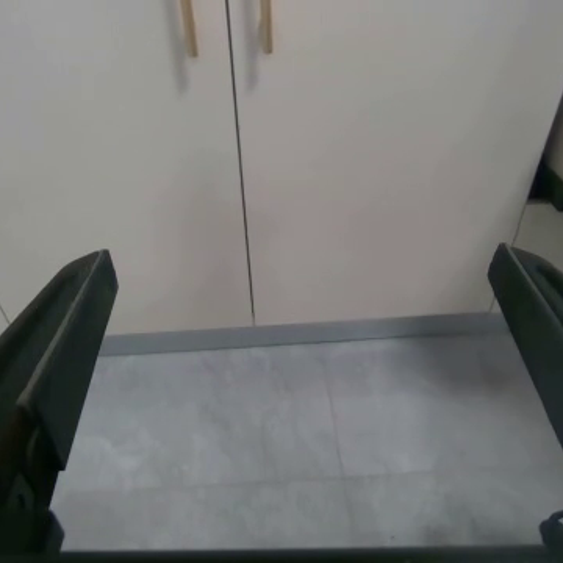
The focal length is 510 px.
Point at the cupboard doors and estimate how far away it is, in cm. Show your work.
Location: (396, 141)
Edge pixels: (241, 161), (537, 161)
Size in the image = 537 - 241 = 296 px
Real size: about 40.9 cm
Distance = focal length * real size / size in the image = 510 * 40.9 / 296 = 70.5 cm
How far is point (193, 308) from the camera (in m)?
0.857
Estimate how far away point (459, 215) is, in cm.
75.5
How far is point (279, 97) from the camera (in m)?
0.616
